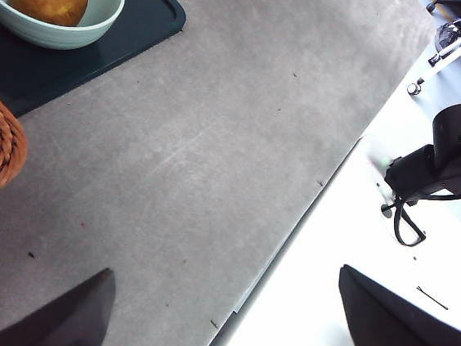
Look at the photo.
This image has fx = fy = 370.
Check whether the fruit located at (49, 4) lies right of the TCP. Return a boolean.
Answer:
false
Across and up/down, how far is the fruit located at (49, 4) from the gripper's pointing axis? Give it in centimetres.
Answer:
left: 15.1 cm, up: 10.5 cm
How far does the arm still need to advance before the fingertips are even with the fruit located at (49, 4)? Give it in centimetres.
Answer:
24.0 cm
